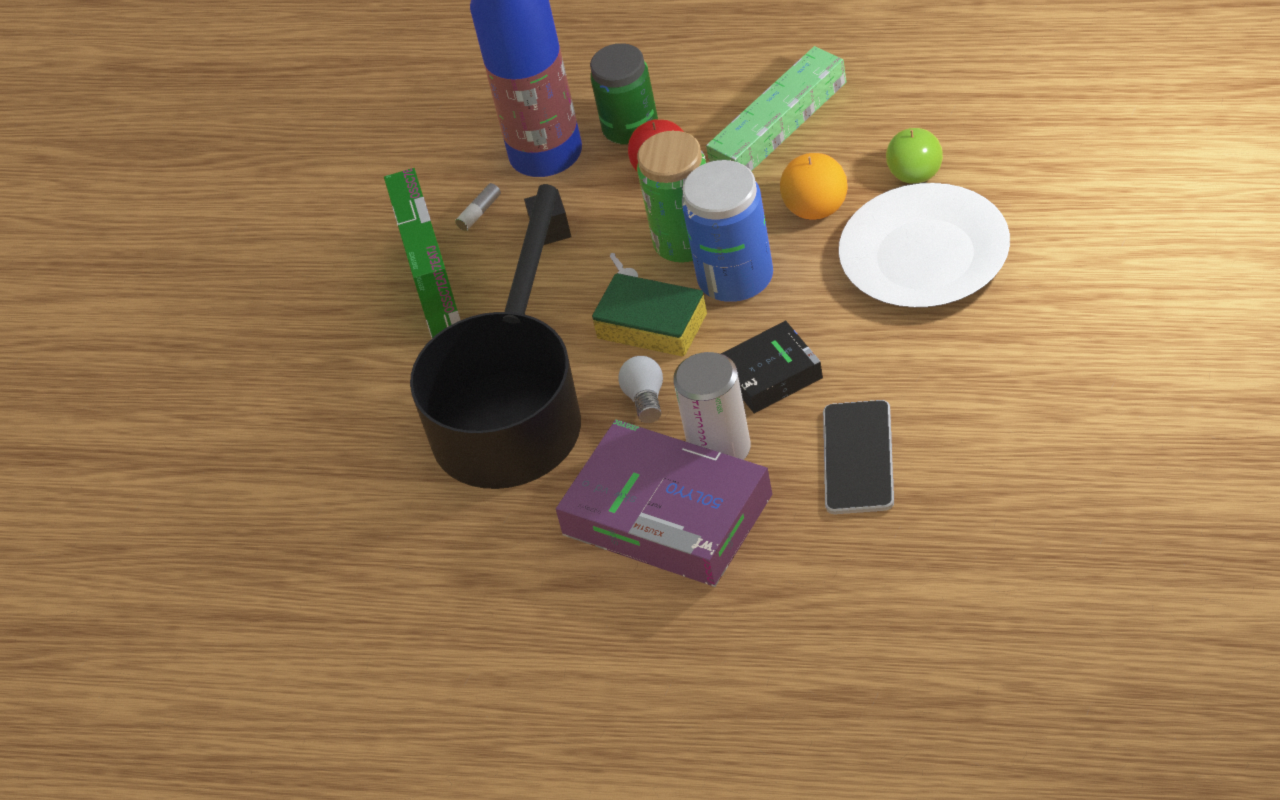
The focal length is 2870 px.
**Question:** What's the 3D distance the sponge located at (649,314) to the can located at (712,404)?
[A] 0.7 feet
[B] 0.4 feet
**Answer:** A

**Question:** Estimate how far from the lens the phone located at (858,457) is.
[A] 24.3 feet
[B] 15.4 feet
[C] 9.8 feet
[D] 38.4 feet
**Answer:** C

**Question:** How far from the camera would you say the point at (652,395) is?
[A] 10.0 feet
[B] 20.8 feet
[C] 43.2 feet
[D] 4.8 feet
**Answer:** A

